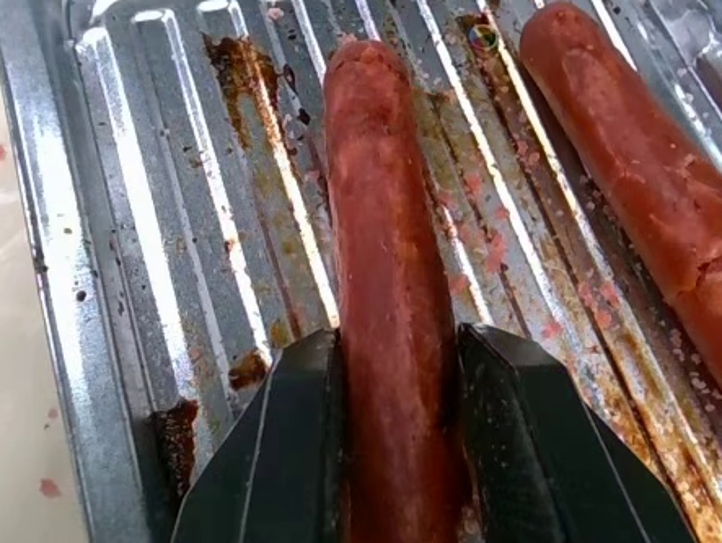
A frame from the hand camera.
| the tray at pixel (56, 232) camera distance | 106 mm |
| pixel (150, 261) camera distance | 113 mm |
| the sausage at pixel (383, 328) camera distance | 89 mm |
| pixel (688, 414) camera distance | 116 mm |
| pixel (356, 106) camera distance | 114 mm |
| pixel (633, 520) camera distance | 58 mm |
